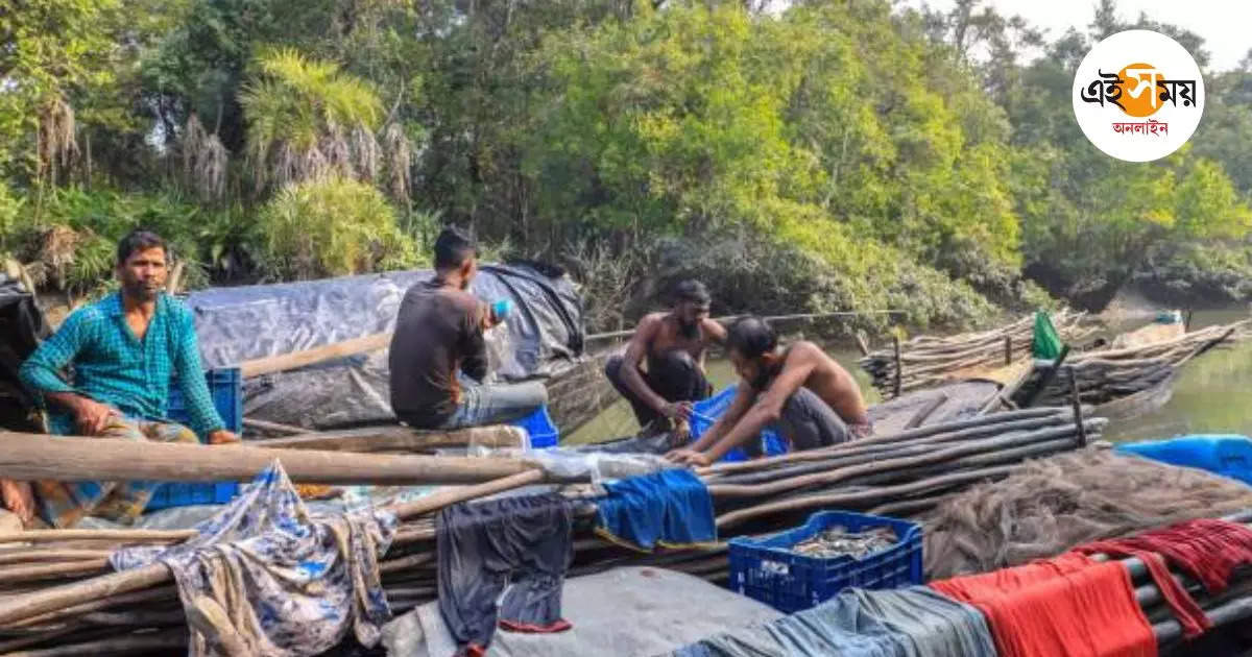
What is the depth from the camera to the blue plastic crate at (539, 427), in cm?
611.7
